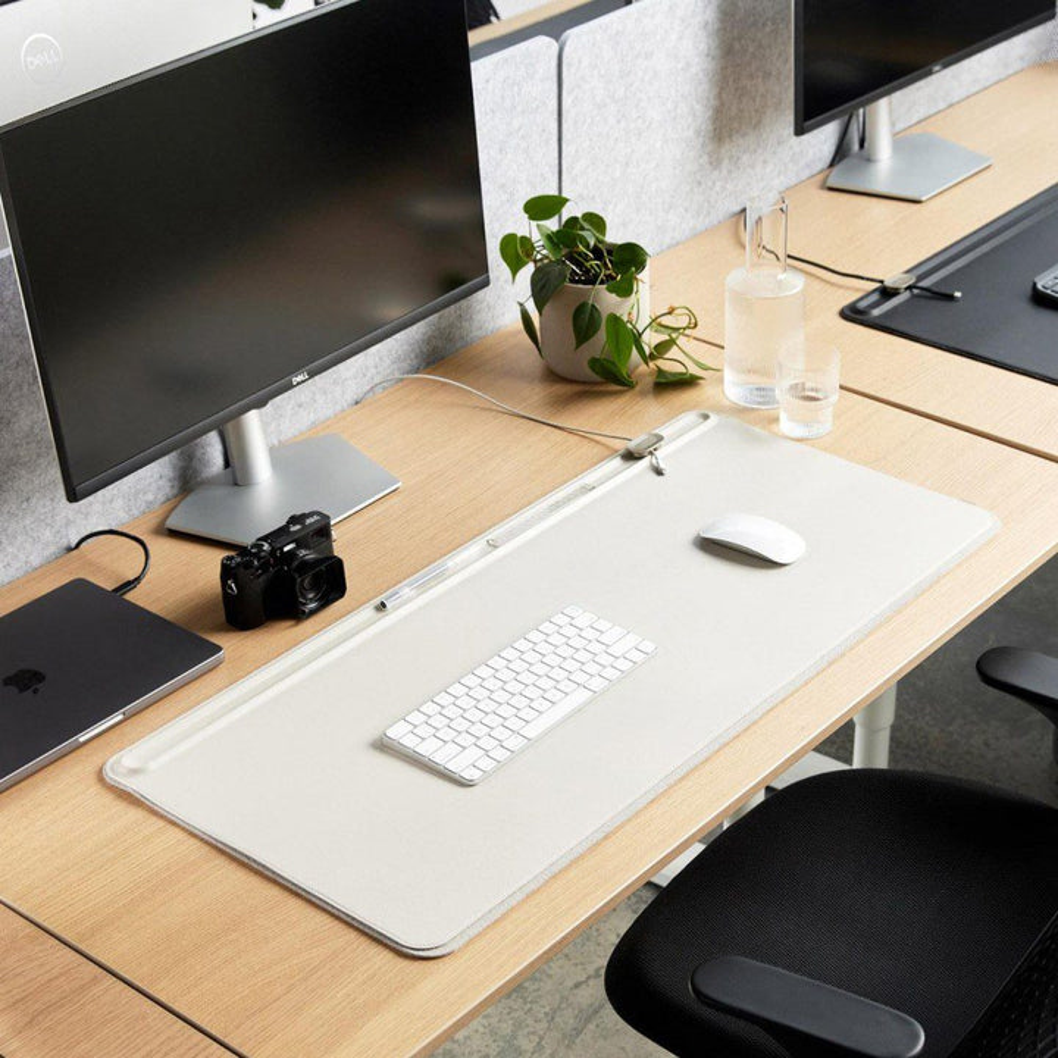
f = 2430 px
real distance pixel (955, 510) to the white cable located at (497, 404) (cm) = 60
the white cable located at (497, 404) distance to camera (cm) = 298
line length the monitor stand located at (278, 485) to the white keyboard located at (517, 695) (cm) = 49
